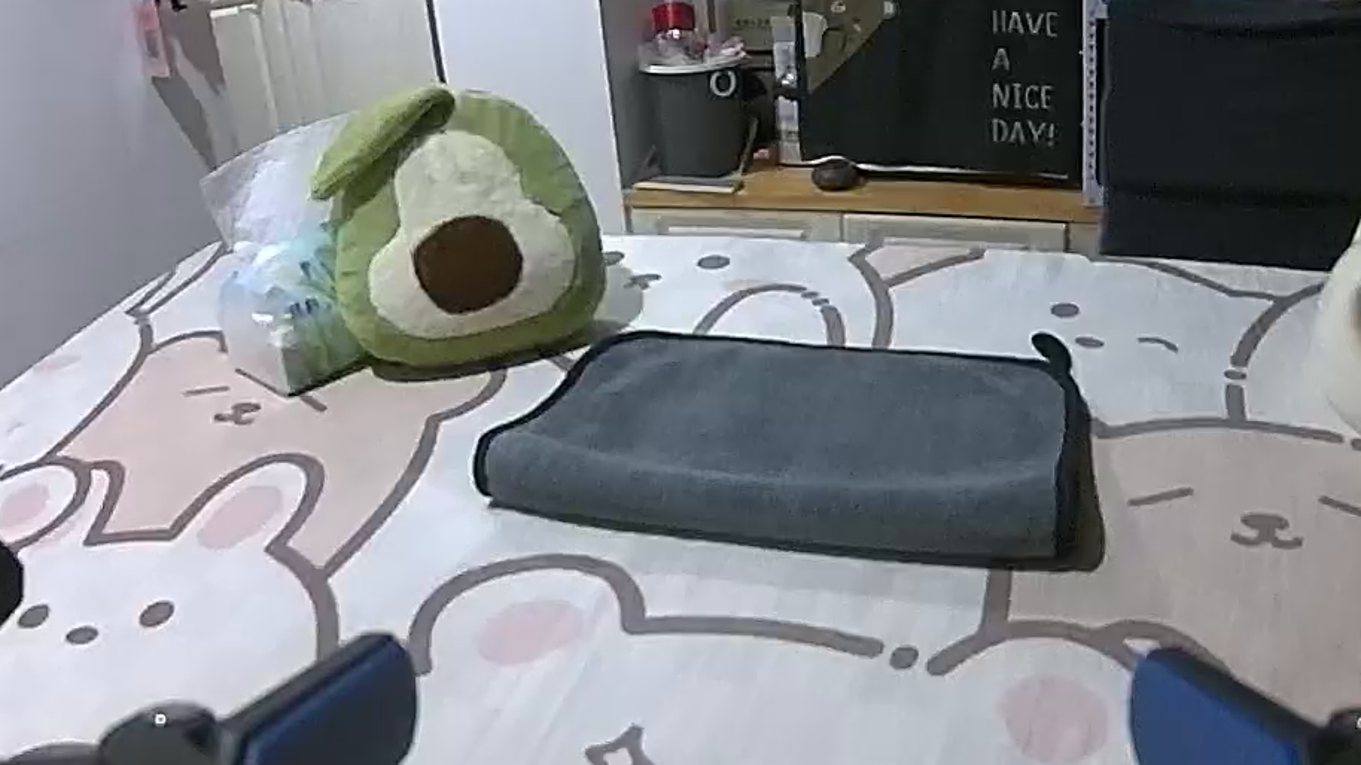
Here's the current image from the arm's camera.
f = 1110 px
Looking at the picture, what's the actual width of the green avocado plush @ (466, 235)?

169 mm

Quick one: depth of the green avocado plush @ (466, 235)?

681 mm

